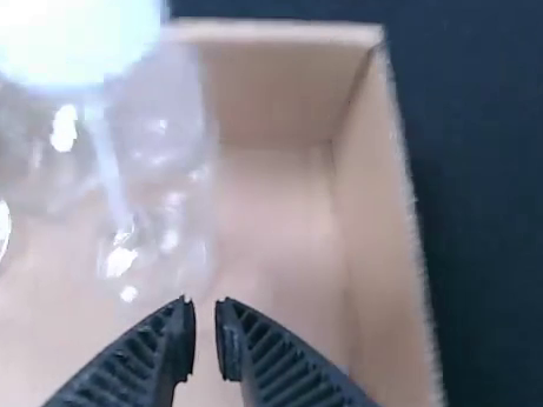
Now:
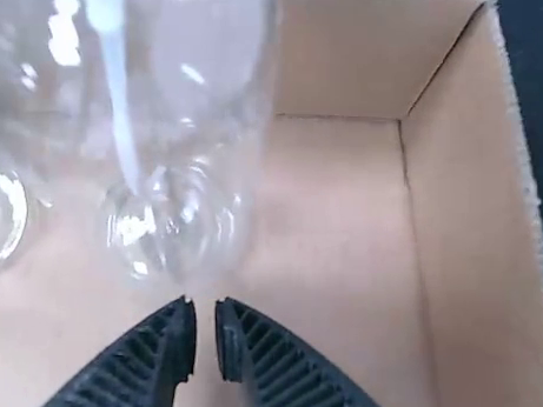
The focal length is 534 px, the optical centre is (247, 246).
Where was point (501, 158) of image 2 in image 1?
[386, 172]
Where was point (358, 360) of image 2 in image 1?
hidden
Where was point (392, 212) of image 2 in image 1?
[321, 222]
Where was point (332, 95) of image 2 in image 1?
[266, 127]
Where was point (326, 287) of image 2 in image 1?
[267, 287]
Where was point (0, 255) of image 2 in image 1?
out of view
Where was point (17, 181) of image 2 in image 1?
[1, 206]
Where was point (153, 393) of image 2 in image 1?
on the gripper
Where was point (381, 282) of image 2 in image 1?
[312, 281]
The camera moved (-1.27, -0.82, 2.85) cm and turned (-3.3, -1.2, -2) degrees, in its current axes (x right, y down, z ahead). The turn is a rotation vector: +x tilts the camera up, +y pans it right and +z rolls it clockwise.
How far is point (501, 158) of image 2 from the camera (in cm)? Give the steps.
Same point in image 1: (386, 172)
Lens distortion: small
With the camera's turn undone = (386, 172) rotated by (3.3, 1.2, 2) degrees = (402, 145)
Disparity in x = 402 - 501 = -99 px
Pixels from centre = 402 - 247 = 155 px
Depth = (focal length * move right - pixels from centre * move ahead) / disparity = (534 * (-1.27) - 155 * 2.85) / (-99) = (-678.18 - 441.75) / (-99) = -1119.93 / (-99) = 11.3 cm
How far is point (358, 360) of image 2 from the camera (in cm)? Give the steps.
Same point in image 1: hidden, so can't triangulate
Estimated depth ~ 15.1 cm
